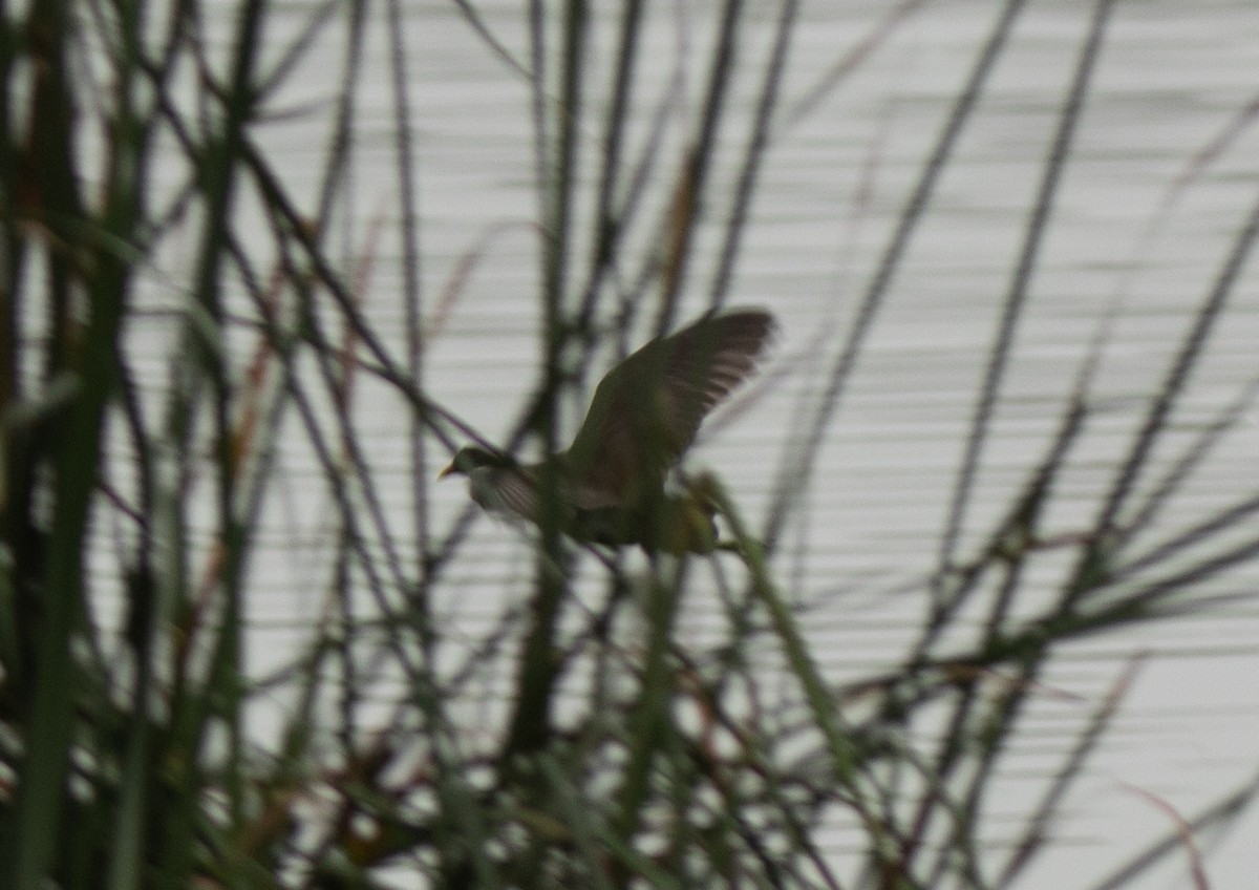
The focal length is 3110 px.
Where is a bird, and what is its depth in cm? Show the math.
Position in the image: (635, 444)
Edges: (536, 523), (775, 326)
Size in pixels = √((775 − 536)² + (523 − 326)²) = 310 px
True size ≈ 18.5 cm
Depth = focal length × true size / size in pixels = 3110 × 18.5 / 310 = 185.6 cm
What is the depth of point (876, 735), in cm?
186.8
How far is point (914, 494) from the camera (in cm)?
243.4
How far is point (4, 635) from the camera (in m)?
1.694
